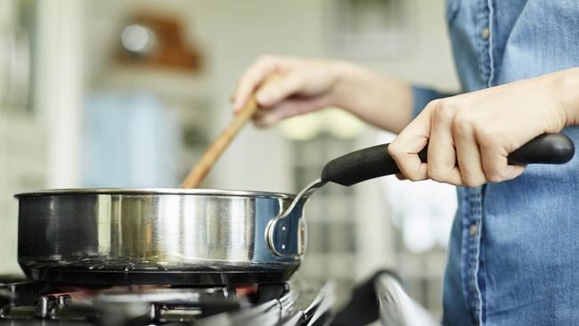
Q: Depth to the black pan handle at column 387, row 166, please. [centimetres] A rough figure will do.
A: Around 87 centimetres.
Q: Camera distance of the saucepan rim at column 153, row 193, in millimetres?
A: It's roughly 888 millimetres from the lens.
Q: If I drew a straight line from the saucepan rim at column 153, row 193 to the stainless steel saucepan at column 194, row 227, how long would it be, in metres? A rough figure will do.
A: approx 0.04 metres
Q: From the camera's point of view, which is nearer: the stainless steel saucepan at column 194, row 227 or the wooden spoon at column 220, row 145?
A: The nearer one is the stainless steel saucepan.
